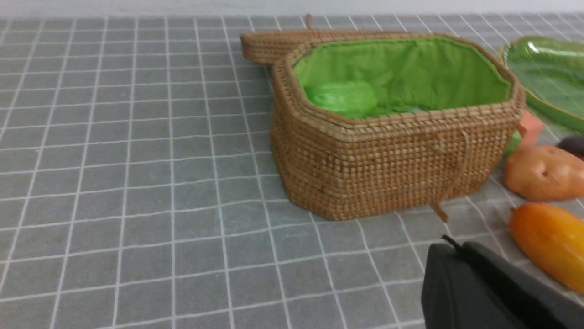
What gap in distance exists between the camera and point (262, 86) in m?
0.60

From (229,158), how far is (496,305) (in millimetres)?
428

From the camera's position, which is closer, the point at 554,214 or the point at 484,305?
the point at 484,305

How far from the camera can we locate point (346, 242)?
421 millimetres

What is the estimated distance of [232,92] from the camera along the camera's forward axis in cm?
58.2

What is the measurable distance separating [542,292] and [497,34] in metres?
0.83

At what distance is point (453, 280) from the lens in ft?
0.30

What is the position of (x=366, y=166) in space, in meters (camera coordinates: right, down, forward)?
(0.068, -0.003, 0.391)

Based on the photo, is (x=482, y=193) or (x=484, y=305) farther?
(x=482, y=193)

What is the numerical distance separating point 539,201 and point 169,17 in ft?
2.06

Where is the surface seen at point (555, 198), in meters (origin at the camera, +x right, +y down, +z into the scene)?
(0.300, 0.033, 0.477)

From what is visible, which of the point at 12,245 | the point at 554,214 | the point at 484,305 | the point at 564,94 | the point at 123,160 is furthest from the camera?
the point at 564,94

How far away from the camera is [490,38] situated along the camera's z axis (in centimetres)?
78.1

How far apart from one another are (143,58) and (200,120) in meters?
0.17

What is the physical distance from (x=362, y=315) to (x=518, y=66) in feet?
1.77

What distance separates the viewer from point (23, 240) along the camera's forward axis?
0.39m

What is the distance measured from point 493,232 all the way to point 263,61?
0.34m

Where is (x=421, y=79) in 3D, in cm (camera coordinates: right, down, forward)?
(16.2, -11.5, 52.8)

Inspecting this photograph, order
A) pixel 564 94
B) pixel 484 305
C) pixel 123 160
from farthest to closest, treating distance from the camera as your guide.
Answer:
pixel 564 94
pixel 123 160
pixel 484 305

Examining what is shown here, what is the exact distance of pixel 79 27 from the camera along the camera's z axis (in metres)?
0.67

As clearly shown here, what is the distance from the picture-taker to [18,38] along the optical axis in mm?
624

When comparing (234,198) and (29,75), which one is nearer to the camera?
(234,198)

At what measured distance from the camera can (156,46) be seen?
0.65 meters
